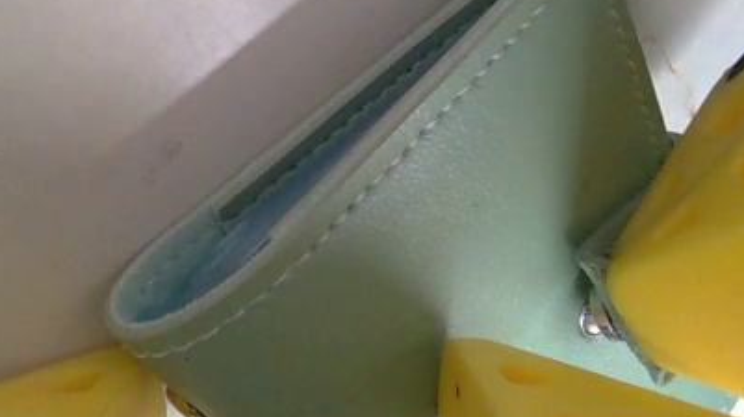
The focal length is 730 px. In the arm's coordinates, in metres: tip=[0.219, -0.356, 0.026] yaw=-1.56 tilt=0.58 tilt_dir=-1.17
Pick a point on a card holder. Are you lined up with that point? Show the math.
Card holder: pixel (433, 199)
Where the gripper would land: (298, 375)
Gap right in the picture ≈ 0.014 m
Gap up in the picture ≈ 0.025 m
Picture right, in the arm's axes = (cos(yaw), sin(yaw)) = (cos(-1.56), sin(-1.56)) = (0.011, -1.000)
Picture up, in the arm's axes = (-sin(yaw), cos(yaw)) = (1.000, 0.011)
Move = gap right · picture right + gap up · picture up = 0.014 · (0.011, -1.000) + 0.025 · (1.000, 0.011) = (0.025, -0.014) m
Goal = tip + move = (0.219, -0.356) + (0.025, -0.014) = (0.244, -0.370) m
Distance to move = √(0.025² + (-0.014)²) = 0.029 m
Lined up (within 0.02 m)? 0.029 ≥ 0.02, so no
